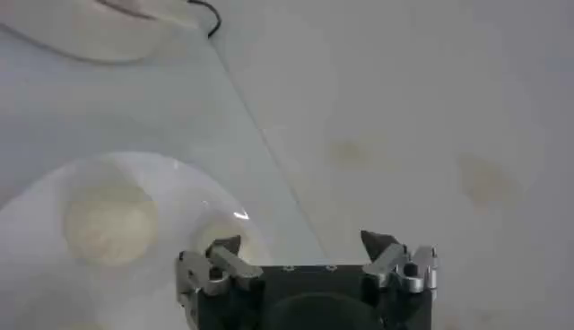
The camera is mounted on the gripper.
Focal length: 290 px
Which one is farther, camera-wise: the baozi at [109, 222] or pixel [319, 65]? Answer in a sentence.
Pixel [319, 65] is the farther one.
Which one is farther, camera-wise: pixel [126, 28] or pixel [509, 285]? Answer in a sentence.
Pixel [509, 285] is the farther one.
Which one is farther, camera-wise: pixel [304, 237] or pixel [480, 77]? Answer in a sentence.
Pixel [304, 237] is the farther one.
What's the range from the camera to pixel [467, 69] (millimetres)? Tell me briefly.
About 446 millimetres.
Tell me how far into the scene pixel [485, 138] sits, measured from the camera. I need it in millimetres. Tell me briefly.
454 millimetres.
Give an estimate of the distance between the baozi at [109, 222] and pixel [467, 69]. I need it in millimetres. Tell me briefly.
About 521 millimetres apart.
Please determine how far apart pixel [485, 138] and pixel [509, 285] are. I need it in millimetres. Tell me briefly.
Around 248 millimetres.
